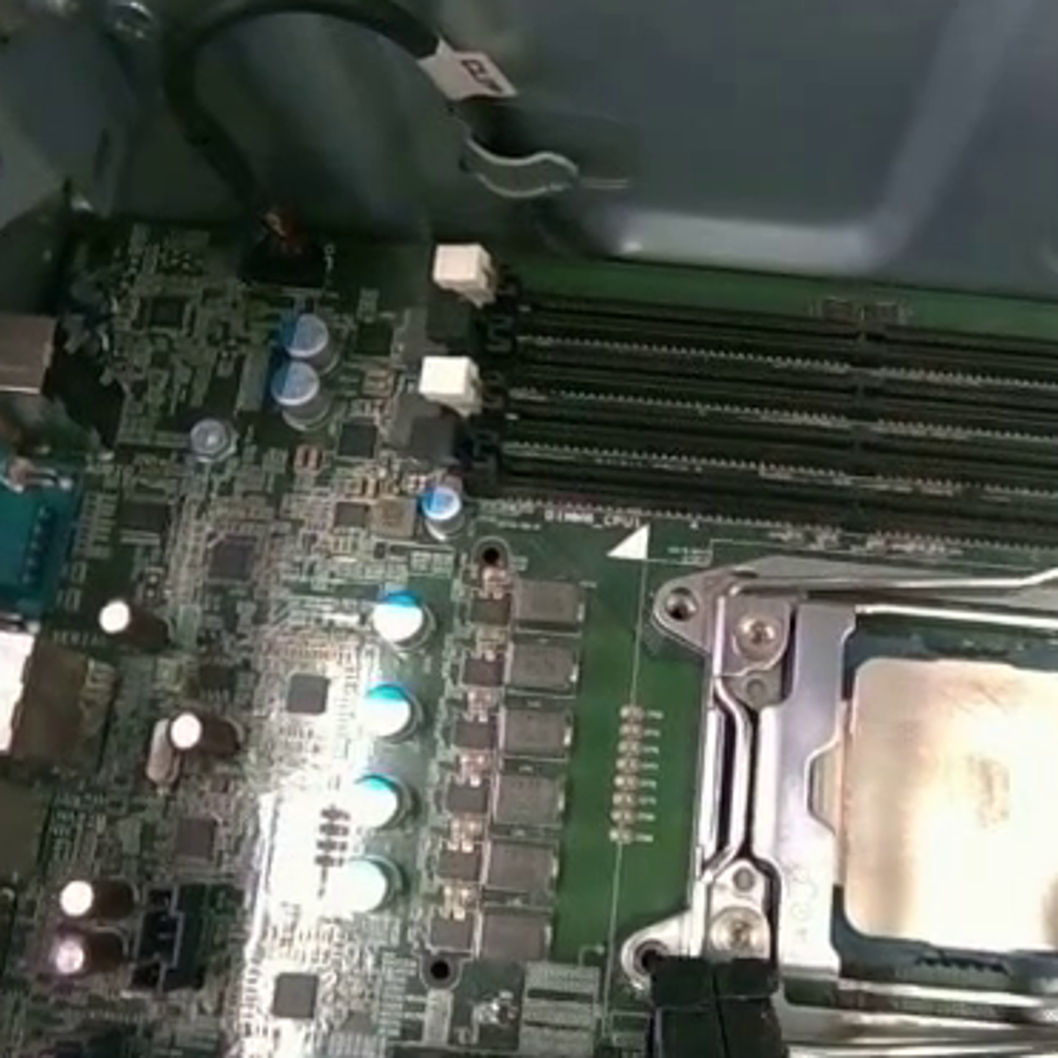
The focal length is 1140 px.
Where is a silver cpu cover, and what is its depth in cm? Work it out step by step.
Location: (965, 819)
Endpoints: (952, 1053), (973, 581)
Size in pixels = sqrt((973 - 952)^2 + (1053 - 581)^2) = 472 px
True size: about 7.4 cm
Depth = focal length * true size / size in pixels = 1140 * 7.4 / 472 = 17.9 cm
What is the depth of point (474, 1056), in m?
0.168
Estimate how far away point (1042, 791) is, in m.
0.174
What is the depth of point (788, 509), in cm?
19.0
